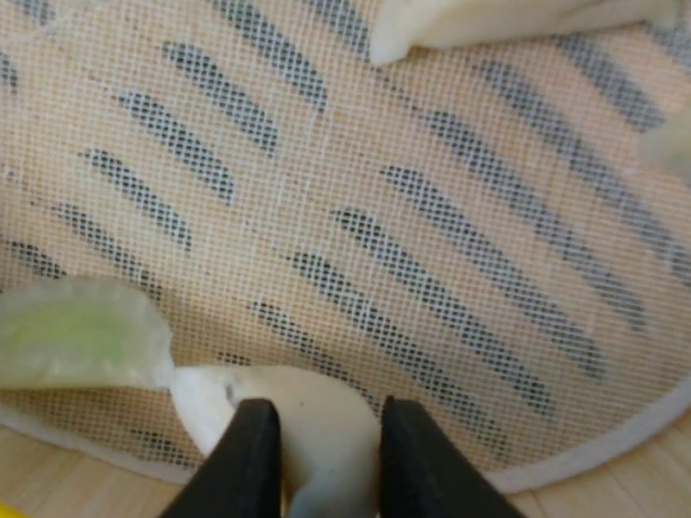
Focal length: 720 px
### Camera-to-greenish dumpling located at x=58, y=343 range, in centimetres? Just the number.
15.6

### Let me know the depth of the spot at x=87, y=292. (in centimetres) Just the number.
15.9

### Say the depth of the spot at x=539, y=255. (in centimetres) Just the number.
16.4

### Give the 3D distance separating the greenish dumpling located at x=58, y=343 and the spot at x=87, y=292. (in centimetres) Just the number.
1.3

### I'd like to know the distance between the spot at x=655, y=61 and the spot at x=229, y=242. (in centimetres) Just the number.
9.7

### Distance, the spot at x=513, y=34 to the spot at x=124, y=510, in centimetres? Just the number.
12.7

### At what distance from the camera does the spot at x=396, y=85 appear, in centimetres? Just the number.
15.4

### Please determine how far apart the spot at x=396, y=85 and the spot at x=539, y=255 are. (in centimetres) Just the number.
4.9

